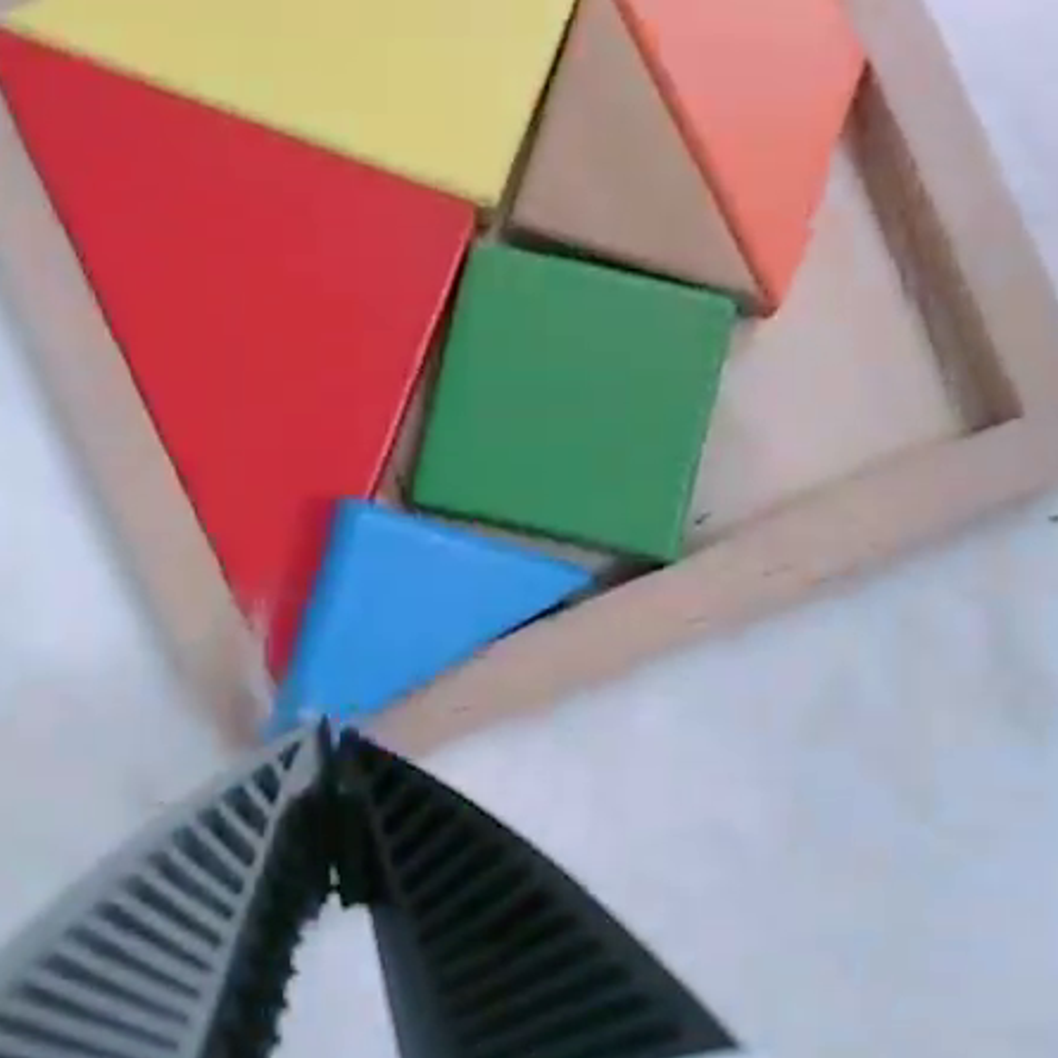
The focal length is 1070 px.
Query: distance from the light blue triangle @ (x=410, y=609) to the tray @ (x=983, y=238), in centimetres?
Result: 8.7 cm
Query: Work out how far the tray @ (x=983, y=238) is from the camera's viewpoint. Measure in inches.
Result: About 5.4 in.
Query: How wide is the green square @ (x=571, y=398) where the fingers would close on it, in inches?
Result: Close to 1.4 in.
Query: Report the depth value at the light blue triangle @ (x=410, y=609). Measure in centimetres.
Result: I'd say 14.0 cm.
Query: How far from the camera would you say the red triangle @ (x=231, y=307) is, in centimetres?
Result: I'd estimate 13.9 cm.
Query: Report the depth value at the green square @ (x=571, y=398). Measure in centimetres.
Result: The green square @ (x=571, y=398) sits about 13.8 cm away.
